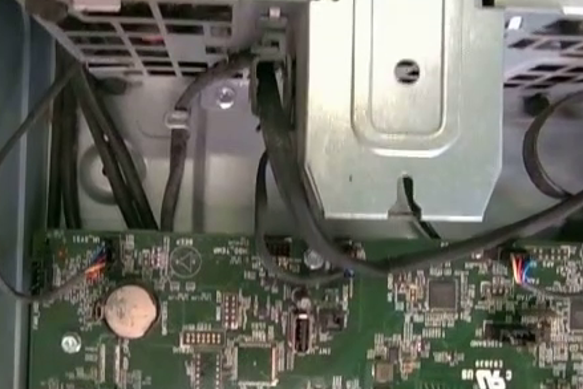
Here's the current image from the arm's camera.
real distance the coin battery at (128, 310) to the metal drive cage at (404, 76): 5 inches
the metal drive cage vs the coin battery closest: the metal drive cage
